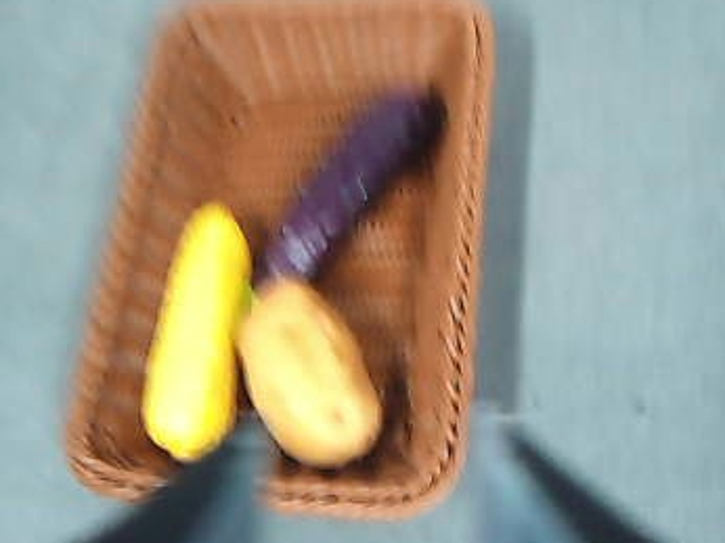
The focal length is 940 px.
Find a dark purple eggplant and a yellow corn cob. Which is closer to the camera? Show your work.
Dark purple eggplant: at (403, 120), depth ≈ 51.4 cm
Yellow corn cob: at (189, 397), depth ≈ 46.0 cm
Comparison: 46.0 < 51.4
Answer: yellow corn cob
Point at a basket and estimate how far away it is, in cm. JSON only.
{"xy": [258, 76], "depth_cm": 57.3}
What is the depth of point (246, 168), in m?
0.560
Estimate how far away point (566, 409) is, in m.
0.490
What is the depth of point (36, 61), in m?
0.629
